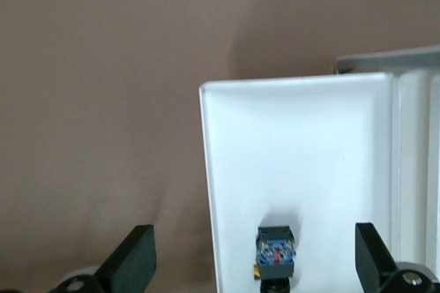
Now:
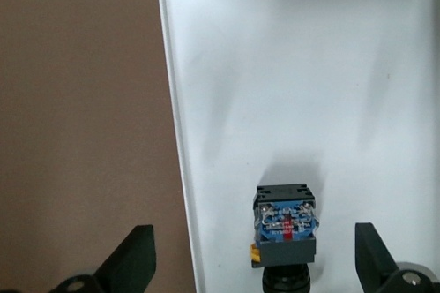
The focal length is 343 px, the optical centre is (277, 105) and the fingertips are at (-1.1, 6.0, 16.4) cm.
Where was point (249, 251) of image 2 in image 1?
[252, 268]
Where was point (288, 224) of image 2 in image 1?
[277, 254]
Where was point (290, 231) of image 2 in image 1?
[278, 258]
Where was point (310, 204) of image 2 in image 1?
[291, 241]
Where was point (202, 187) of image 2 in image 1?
[223, 227]
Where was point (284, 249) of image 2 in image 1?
[274, 269]
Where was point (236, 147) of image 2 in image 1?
[246, 201]
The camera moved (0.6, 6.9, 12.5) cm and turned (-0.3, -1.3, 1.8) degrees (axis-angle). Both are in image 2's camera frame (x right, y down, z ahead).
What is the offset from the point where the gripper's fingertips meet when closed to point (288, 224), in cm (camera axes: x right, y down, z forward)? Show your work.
Same point in image 1: (277, 254)
Lens distortion: small
Corrected for the turn = (277, 254) rotated by (0.3, 1.3, -1.8) degrees = (289, 252)
Parallax in y = 252 - 224 = 28 px
Pixels from centre = 252 - 105 = 147 px
Depth = (focal length × move down - pixels from centre × move ahead) / parallax = (343 × 6.9 - 147 × 12.5) / 28 = (2366.7 - 1837.5) / 28 = 529.2 / 28 = 18.9 cm
Right of the camera = (x - centre x) × depth / focal length = (288 - 277) × 18.9 / 343 = 0.6 cm
Down from the camera = (y - centre y) × depth / focal length = (224 - 105) × 18.9 / 343 = 6.6 cm
From the fingertips = (right, down, depth) - fingertips = (0.6, 6.6, 18.9) - (-1.1, 6.0, 16.4) = (1.7, 0.6, 2.5) cm
Between the fingers? no
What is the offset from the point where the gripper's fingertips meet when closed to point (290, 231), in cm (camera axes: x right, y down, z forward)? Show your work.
Same point in image 1: (278, 258)
Lens distortion: small
Corrected for the turn = (278, 258) rotated by (0.3, 1.3, -1.8) degrees = (291, 256)
Parallax in y = 256 - 231 = 25 px
Pixels from centre = 256 - 105 = 151 px
Depth = (focal length × move down - pixels from centre × move ahead) / parallax = (343 × 6.9 - 151 × 12.5) / 25 = (2366.7 - 1887.5) / 25 = 479.2 / 25 = 19.2 cm
Right of the camera = (x - centre x) × depth / focal length = (290 - 277) × 19.2 / 343 = 0.7 cm
Down from the camera = (y - centre y) × depth / focal length = (231 - 105) × 19.2 / 343 = 7.1 cm
From the fingertips = (right, down, depth) - fingertips = (0.7, 7.1, 19.2) - (-1.1, 6.0, 16.4) = (1.8, 1.1, 2.8) cm
Between the fingers? no
